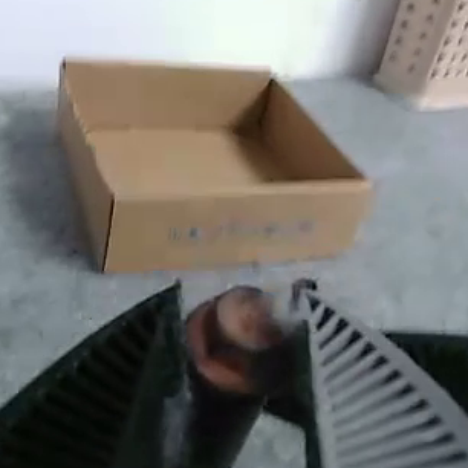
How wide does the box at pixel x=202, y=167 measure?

~0.17 metres

